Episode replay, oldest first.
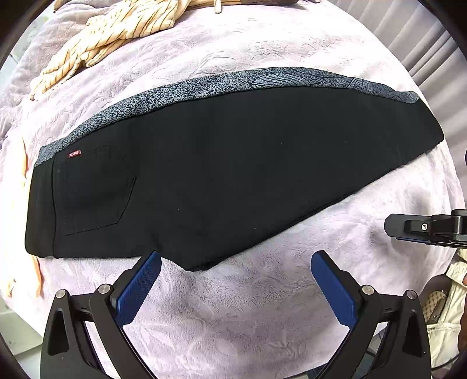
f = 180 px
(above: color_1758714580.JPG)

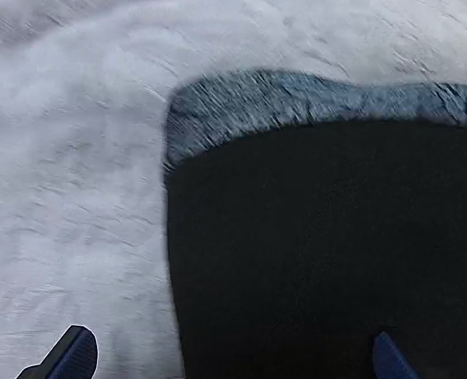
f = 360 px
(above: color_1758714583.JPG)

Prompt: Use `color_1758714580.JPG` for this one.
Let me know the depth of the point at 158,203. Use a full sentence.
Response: The camera is separated from the point at 158,203 by 172 millimetres.

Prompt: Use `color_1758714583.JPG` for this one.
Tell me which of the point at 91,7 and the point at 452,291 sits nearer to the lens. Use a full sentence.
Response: Of the point at 91,7 and the point at 452,291, nearest the camera position is the point at 452,291.

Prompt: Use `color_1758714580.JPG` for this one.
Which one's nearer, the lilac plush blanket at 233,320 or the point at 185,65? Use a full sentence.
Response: Depth-wise, of the lilac plush blanket at 233,320 and the point at 185,65, the nearer is the lilac plush blanket at 233,320.

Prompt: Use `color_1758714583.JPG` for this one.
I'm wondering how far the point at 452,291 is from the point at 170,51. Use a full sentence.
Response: The distance of the point at 170,51 from the point at 452,291 is about 174 millimetres.

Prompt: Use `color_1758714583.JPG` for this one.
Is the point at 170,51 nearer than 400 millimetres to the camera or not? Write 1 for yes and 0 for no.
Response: 1

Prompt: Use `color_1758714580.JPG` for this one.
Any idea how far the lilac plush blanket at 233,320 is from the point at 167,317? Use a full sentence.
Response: From the lilac plush blanket at 233,320 to the point at 167,317 it is 74 millimetres.

